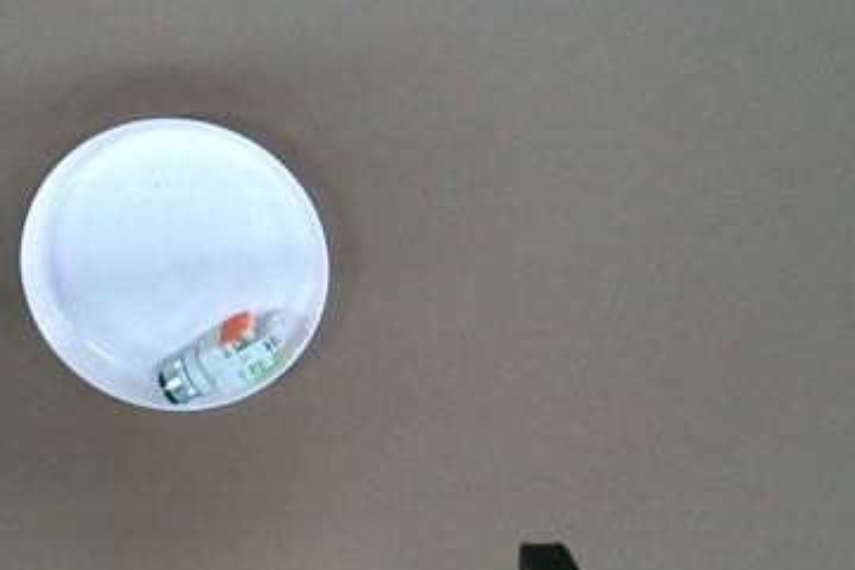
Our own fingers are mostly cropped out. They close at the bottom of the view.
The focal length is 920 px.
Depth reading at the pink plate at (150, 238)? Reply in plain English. The distance between the lens and the pink plate is 56.1 cm.
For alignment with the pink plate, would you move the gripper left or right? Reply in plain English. Aligning the TCP with the pink plate requires a shift to the left.
